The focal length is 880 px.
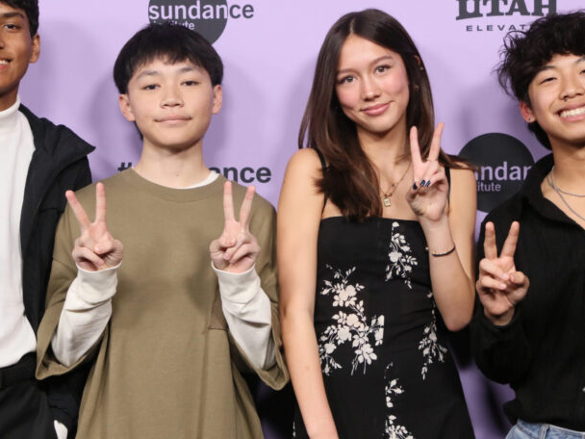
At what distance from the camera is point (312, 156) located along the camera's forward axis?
2106mm

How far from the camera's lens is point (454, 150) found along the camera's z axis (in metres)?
2.49

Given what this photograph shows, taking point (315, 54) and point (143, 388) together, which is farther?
point (315, 54)

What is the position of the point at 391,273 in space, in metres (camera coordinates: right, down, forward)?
(0.22, 0.12, 1.99)

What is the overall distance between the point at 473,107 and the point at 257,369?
103 centimetres

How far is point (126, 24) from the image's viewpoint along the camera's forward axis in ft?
8.13

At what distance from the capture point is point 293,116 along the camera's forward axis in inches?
97.9

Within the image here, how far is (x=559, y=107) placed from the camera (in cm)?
202

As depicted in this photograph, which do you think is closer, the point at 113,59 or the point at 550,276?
the point at 550,276

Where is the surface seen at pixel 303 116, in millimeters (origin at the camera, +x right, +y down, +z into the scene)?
(28, -269, 2313)

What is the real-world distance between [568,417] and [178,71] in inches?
45.5

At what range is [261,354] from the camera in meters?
1.93

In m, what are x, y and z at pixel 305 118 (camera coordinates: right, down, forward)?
(0.03, -0.25, 2.19)

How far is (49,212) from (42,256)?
108 millimetres

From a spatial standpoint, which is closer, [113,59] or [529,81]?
[529,81]

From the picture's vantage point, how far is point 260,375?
1.95 metres

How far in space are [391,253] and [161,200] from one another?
1.77ft

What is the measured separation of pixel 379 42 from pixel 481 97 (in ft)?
1.67

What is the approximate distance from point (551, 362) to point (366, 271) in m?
0.45

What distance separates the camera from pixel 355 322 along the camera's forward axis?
197cm

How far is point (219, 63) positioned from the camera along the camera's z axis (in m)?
2.20
